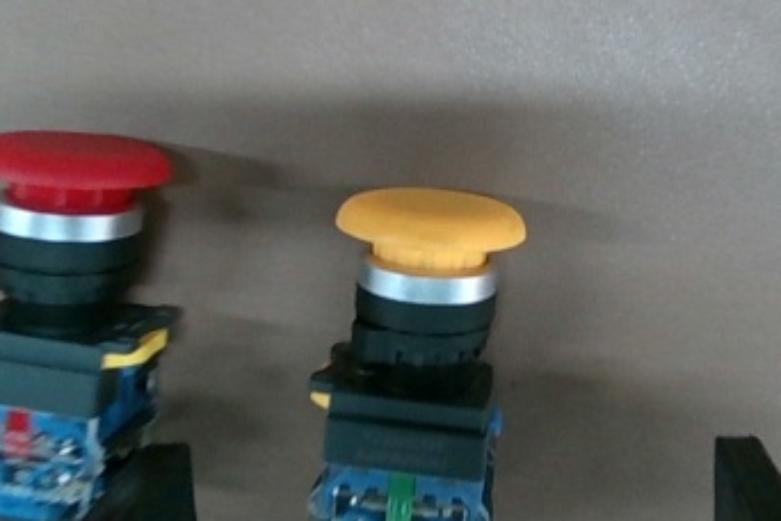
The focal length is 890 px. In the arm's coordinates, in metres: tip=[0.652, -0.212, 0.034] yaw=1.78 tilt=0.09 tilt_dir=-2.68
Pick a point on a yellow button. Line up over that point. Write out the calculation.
Yellow button: pixel (423, 231)
Where the gripper would land: (460, 422)
Error right in the picture ≈ -0.007 m
Error up in the picture ≈ 0.040 m
Picture right, in the arm's axes = (cos(yaw), sin(yaw)) = (cos(1.78), sin(1.78)) = (-0.208, 0.978)
Picture up, in the arm's axes = (-sin(yaw), cos(yaw)) = (-0.978, -0.208)
Move = error right × picture right + error up × picture up = -0.007 × (-0.208, 0.978) + 0.040 × (-0.978, -0.208) = (-0.038, -0.015) m
Target = tip + move = (0.652, -0.212) + (-0.038, -0.015) = (0.614, -0.227) m
Distance to move = √((-0.038)² + (-0.015)²) = 0.041 m
Lined up already (within 0.02 m)? 0.041 ≥ 0.02, so no
